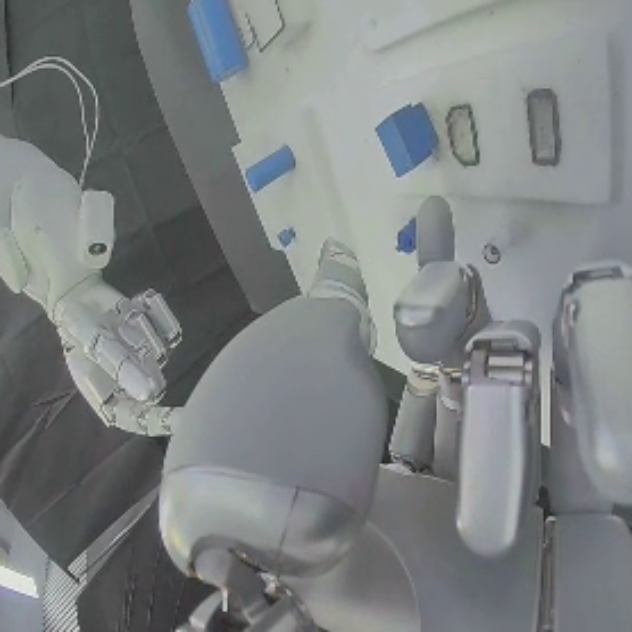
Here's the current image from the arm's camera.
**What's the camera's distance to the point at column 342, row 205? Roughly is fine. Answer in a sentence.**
The z-distance from the camera to the point at column 342, row 205 is 23 cm.

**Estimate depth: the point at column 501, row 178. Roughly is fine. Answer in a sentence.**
Looking through the camera, the point at column 501, row 178 is about 11 cm away.

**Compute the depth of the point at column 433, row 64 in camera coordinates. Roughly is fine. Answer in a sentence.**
The point at column 433, row 64 has a depth from the camera of 11 cm.

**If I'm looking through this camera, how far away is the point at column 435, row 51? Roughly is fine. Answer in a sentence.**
The distance from the camera to the point at column 435, row 51 is 11 cm.

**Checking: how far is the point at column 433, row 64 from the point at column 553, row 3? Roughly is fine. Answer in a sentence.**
The point at column 433, row 64 and the point at column 553, row 3 sit about 6 cm from each other.

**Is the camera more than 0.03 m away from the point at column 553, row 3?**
Yes

